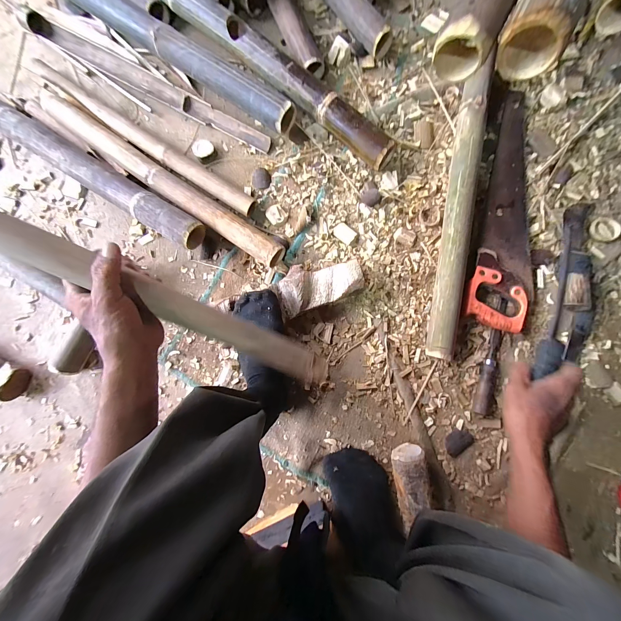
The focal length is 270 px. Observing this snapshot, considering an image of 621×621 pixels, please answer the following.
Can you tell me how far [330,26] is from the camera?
0.632m

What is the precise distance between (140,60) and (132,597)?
3.071 feet

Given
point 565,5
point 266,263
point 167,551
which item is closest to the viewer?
point 167,551

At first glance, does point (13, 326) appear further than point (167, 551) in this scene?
Yes

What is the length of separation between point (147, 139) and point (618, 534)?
1.252m

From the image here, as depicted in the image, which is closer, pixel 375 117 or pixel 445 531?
pixel 445 531

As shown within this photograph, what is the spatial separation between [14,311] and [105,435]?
0.554m

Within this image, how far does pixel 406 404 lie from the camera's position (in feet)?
1.780

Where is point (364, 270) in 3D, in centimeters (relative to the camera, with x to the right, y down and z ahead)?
(11.7, -8.6, 57.6)

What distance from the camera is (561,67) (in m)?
0.584

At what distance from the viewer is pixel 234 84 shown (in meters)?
0.550

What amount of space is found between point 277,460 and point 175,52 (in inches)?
35.15

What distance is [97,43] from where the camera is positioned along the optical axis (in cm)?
63.0

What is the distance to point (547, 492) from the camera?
0.329m

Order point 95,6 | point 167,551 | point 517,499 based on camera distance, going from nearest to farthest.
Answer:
point 167,551 < point 517,499 < point 95,6

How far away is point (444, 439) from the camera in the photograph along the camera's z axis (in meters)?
0.534

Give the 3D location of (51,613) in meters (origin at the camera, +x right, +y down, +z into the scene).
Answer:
(-0.115, 0.134, 0.118)

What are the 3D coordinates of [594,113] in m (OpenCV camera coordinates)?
(0.606, -0.419, 0.570)

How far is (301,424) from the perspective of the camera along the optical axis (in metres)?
0.546

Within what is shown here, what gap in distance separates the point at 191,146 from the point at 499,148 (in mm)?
671

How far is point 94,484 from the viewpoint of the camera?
0.601 feet

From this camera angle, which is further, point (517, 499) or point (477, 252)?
point (477, 252)

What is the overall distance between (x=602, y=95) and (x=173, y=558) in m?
1.026
